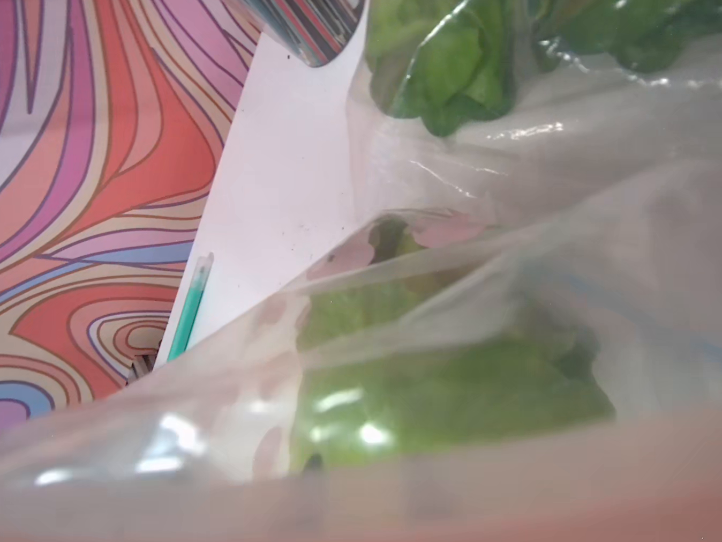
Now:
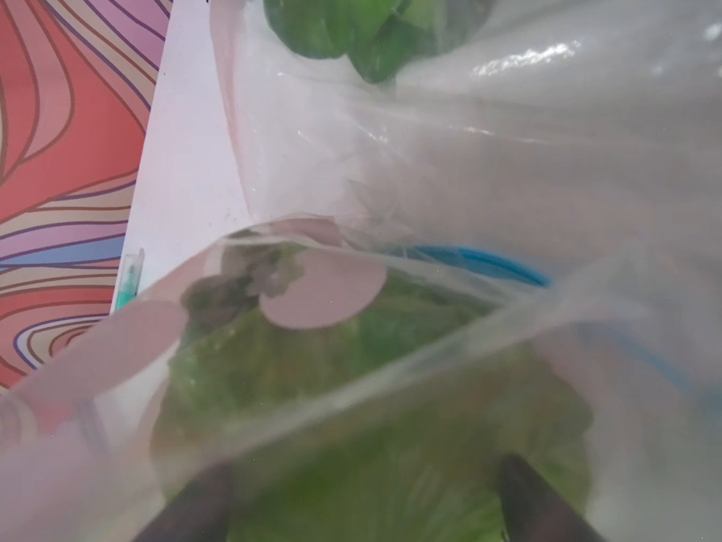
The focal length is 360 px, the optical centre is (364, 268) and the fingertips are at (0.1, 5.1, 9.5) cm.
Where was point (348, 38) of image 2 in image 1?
[422, 105]
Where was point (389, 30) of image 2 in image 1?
[454, 101]
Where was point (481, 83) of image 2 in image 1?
[518, 142]
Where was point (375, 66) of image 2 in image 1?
[441, 126]
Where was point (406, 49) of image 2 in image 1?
[465, 115]
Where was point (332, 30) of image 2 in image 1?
[411, 99]
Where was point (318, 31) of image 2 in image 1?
[403, 100]
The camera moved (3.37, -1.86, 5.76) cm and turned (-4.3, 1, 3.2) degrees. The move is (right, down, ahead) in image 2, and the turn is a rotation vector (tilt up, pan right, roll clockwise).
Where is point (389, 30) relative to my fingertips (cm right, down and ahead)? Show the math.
In image 1: (454, 101)
Lens distortion: small
Without the rotation = (454, 101) rotated by (4.3, -1, -3.2) degrees = (440, 63)
Shift in x = 440 − 389 = 51 px
Pixels from centre = 440 − 364 = 76 px
Depth = (focal length × move right − pixels from centre × move ahead) ÷ shift = (360 × 3.37 − 76 × 5.76) ÷ 51 = (1213.2 − 437.76) ÷ 51 = 775.44 ÷ 51 = 15.2 cm
Right of the camera ≈ 1.1 cm
Down from the camera ≈ -9.4 cm
Offset = (right, down, depth) − fingertips = (1.1, -9.4, 15.2) − (0.1, 5.1, 9.5) = (1.0, -14.5, 5.7) cm
If I closed now, would that point be between the fingertips? no
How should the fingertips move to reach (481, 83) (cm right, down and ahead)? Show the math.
In image 1: (518, 142)
Lens distortion: small
Without the rotation = (518, 142) rotated by (4.3, -1, -3.2) degrees = (507, 103)
Shift in x = 507 − 481 = 26 px
Pixels from centre = 507 − 364 = 143 px
Depth = (focal length × move right − pixels from centre × move ahead) ÷ shift = (360 × 3.37 − 143 × 5.76) ÷ 26 = (1213.2 − 823.68) ÷ 26 = 389.52 ÷ 26 = 15.0 cm
Right of the camera ≈ 4.9 cm
Down from the camera ≈ -7.2 cm
Offset = (right, down, depth) − fingertips = (4.9, -7.2, 15.0) − (0.1, 5.1, 9.5) = (4.8, -12.3, 5.5) cm
If I closed now, would that point be between the fingertips? no
